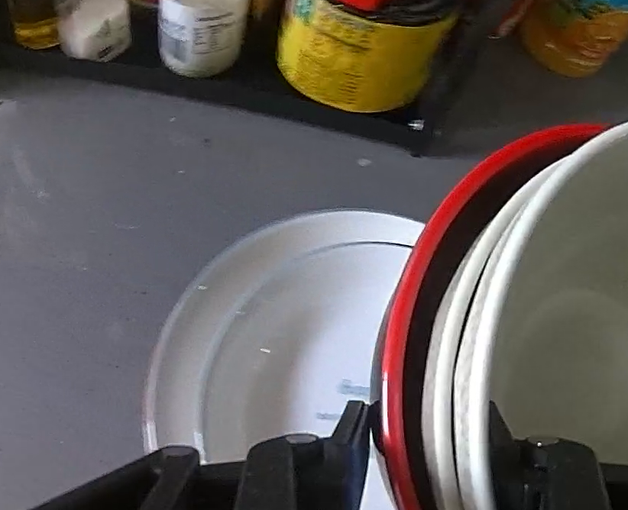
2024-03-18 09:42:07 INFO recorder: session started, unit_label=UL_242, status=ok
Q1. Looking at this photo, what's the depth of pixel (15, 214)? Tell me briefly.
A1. 30.5 centimeters, roughly.

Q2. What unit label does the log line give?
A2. The label is UL_242.

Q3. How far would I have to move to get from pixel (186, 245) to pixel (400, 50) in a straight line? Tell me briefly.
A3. Close to 15.8 centimeters.

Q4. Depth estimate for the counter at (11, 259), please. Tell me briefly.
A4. That's 29.4 centimeters.

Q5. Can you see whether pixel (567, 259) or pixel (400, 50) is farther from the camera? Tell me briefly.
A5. Pixel (400, 50) is further.

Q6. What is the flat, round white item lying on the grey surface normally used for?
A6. It is normally used for serving or holding food.

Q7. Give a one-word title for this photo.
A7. Dishes

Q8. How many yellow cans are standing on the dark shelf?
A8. There is one yellow can on the dark shelf.

